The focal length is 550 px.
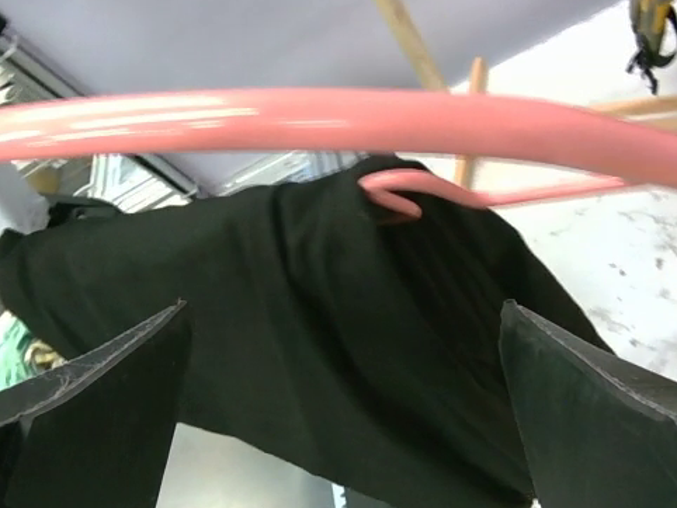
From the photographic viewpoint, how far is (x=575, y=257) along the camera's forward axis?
0.562 m

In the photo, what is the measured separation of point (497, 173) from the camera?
65.5 centimetres

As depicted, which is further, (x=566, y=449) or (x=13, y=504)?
(x=566, y=449)

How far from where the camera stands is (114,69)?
728 millimetres

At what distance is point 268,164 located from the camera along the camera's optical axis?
34.70 inches

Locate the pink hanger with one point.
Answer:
[327,125]

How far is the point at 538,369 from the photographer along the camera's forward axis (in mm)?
119

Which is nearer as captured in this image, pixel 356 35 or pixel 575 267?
pixel 575 267

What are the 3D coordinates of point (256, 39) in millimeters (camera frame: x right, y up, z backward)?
(-108, 283, -720)

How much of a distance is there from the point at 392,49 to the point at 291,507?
0.595 meters

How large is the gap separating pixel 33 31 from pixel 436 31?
51.3 cm

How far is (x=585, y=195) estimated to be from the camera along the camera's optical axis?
0.586 meters

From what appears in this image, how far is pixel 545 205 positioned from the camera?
605 millimetres

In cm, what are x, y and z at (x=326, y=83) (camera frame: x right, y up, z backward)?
(-1.7, 24.8, -79.2)

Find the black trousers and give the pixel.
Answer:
(327, 341)

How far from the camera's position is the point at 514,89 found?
27.57 inches

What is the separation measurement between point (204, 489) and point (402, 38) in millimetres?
561

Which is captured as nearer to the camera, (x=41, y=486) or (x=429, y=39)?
(x=41, y=486)

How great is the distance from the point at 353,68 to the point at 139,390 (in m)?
0.724
